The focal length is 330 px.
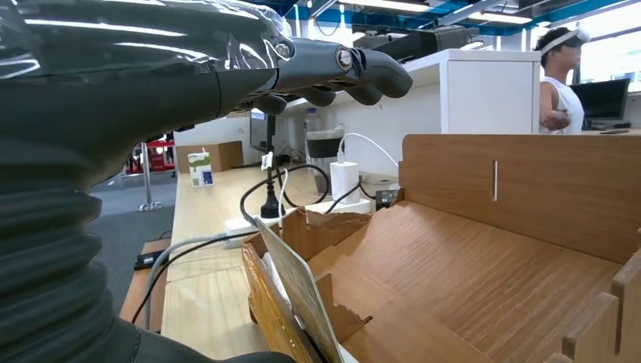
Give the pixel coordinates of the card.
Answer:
(297, 296)

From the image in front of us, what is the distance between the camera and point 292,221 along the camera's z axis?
0.787 feet
